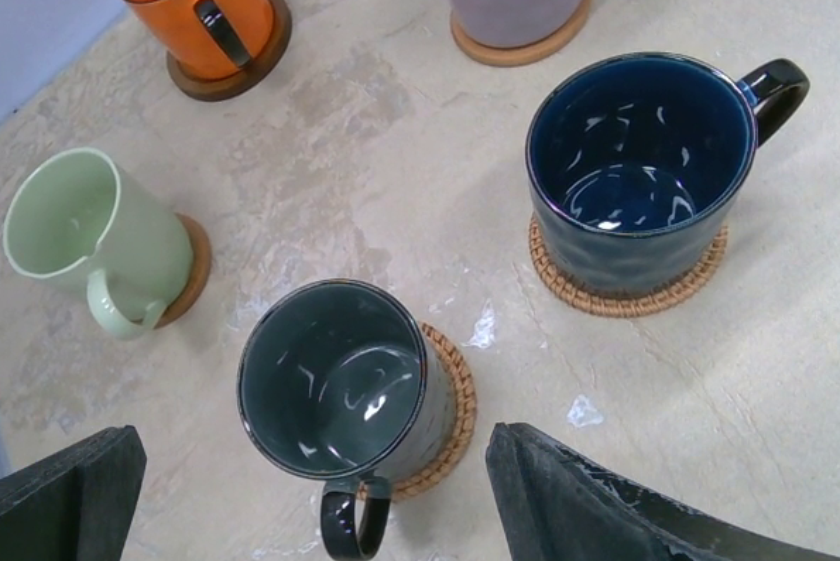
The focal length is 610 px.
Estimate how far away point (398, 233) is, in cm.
38.3
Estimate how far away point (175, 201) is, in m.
0.459
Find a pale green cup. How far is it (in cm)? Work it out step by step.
Position in the image: (130, 269)
Opposite edges: (22, 184), (174, 297)
Size in pixels = sqrt((174 - 22)**2 + (297 - 184)**2) = 189 px
Real size ~ 11.5 cm
Depth = focal length * real size / size in pixels = 610 * 11.5 / 189 = 37.1 cm
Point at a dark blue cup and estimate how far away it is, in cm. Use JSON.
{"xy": [650, 130], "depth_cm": 29.2}
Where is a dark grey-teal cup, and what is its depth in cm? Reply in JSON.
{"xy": [346, 403], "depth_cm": 34.7}
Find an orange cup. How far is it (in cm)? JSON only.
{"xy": [213, 28], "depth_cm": 38.9}
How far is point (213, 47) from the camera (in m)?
0.425
